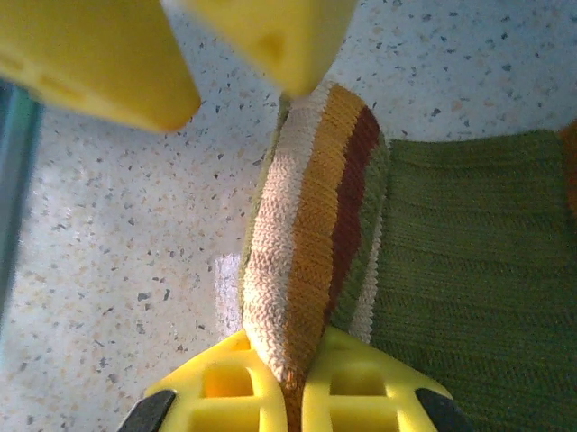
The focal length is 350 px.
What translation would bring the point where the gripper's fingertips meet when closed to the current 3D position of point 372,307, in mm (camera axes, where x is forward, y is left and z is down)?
(7, -22, -10)

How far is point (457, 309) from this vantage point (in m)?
0.094

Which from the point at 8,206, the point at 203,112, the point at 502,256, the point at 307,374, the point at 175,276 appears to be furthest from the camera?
the point at 8,206

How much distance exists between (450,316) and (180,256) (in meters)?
0.092

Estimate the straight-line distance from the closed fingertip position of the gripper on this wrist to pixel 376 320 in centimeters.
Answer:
2.5

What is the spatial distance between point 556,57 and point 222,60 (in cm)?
12.4

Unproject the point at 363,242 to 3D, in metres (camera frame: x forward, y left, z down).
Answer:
(0.099, -0.021, 0.006)

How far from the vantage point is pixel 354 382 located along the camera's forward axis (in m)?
0.072

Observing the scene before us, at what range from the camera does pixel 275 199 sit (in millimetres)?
81

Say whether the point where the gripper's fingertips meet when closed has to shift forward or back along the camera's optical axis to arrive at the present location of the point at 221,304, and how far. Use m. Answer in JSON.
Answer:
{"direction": "forward", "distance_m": 0.027}

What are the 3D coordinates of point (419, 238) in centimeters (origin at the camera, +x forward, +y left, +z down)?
(10.3, -3.8, 0.6)

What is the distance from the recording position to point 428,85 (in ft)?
0.397

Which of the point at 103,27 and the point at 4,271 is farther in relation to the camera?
the point at 4,271

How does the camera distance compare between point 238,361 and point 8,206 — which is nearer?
point 238,361

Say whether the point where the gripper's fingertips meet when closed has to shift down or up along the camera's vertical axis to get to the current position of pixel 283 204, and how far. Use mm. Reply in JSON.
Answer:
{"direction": "up", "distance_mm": 38}

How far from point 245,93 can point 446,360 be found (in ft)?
0.393

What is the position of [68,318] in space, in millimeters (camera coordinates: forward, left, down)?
(138, 88, 39)

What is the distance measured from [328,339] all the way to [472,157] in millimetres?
70

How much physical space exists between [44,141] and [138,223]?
8.3 cm

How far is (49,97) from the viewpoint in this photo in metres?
0.087

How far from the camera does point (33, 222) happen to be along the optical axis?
0.161 m

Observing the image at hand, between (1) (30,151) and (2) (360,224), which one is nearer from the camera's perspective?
(2) (360,224)

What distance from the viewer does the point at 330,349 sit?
0.258 ft

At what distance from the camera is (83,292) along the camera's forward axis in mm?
140

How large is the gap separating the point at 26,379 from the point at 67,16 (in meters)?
0.134

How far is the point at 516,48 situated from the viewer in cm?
11.6

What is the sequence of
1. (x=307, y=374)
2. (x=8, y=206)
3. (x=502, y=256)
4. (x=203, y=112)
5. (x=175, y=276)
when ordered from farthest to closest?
(x=8, y=206) → (x=203, y=112) → (x=175, y=276) → (x=502, y=256) → (x=307, y=374)
